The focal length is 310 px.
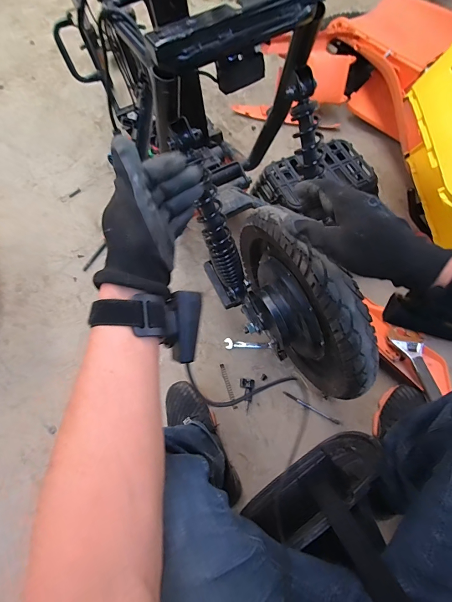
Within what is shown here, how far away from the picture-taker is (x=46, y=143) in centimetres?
109.6

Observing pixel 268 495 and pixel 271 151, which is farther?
pixel 271 151

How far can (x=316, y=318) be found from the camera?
0.50 m

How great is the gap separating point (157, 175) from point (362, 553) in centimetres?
49.8

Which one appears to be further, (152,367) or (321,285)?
(321,285)

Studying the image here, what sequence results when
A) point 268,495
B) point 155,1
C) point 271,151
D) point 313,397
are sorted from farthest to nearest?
1. point 271,151
2. point 313,397
3. point 268,495
4. point 155,1

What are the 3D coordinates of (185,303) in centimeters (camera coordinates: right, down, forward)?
(-3.9, 0.2, 29.9)

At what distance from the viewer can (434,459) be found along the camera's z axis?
43.1 centimetres

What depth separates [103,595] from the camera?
0.17 meters

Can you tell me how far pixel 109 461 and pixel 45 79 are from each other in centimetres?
153.2

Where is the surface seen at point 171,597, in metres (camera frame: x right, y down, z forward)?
(-0.041, 0.226, 0.237)

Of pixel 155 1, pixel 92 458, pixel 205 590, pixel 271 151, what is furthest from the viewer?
pixel 271 151

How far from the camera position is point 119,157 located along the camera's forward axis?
0.26 metres

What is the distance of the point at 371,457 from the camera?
567mm

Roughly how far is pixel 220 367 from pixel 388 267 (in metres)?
0.53

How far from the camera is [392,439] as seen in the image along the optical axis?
1.785 ft

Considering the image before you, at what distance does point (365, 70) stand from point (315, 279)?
952 mm

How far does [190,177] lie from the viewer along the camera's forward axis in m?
0.35

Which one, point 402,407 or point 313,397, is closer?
point 402,407

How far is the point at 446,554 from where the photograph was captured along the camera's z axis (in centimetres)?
34.0

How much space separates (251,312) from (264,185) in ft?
1.46

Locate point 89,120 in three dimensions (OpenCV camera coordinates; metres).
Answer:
(-0.494, -0.652, 1.123)

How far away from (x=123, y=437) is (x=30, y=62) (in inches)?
65.02
